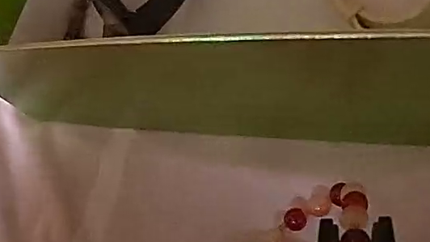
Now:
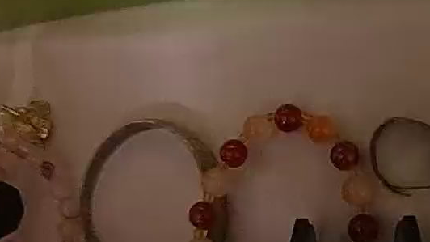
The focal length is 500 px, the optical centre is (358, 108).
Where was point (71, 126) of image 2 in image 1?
[166, 240]
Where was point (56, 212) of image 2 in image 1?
out of view
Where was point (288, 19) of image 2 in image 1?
[392, 174]
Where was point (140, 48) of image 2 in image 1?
[246, 178]
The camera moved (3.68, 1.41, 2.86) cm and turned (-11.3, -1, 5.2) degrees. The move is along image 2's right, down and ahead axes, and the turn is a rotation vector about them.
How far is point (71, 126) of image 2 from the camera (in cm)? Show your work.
In image 1: (166, 240)
Lens distortion: too large to triangulate
Depth by eye ≈ 16.2 cm
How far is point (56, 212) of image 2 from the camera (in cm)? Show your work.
In image 1: out of view, so can't triangulate
Depth by eye ≈ 15.5 cm
